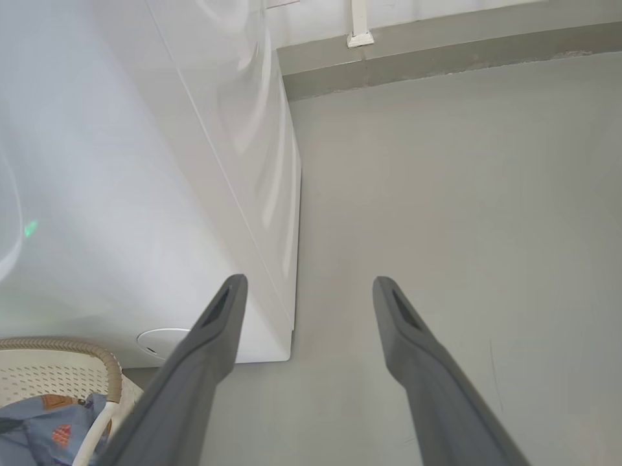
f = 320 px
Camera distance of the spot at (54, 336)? 0.308 m
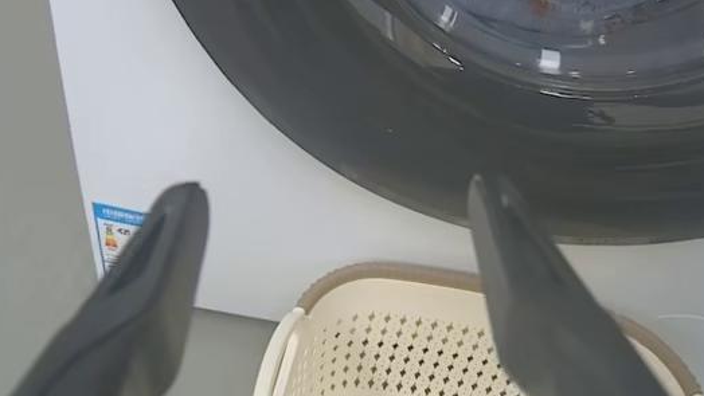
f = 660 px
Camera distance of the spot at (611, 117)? 0.365 m
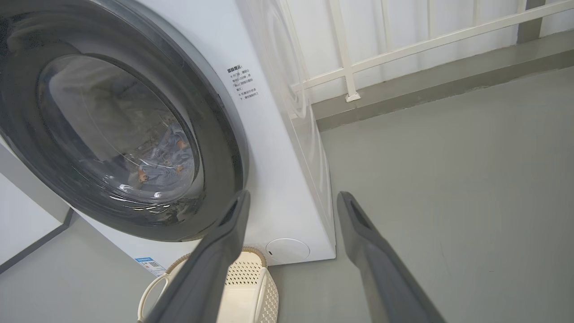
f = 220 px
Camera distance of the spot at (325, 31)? 0.941 m
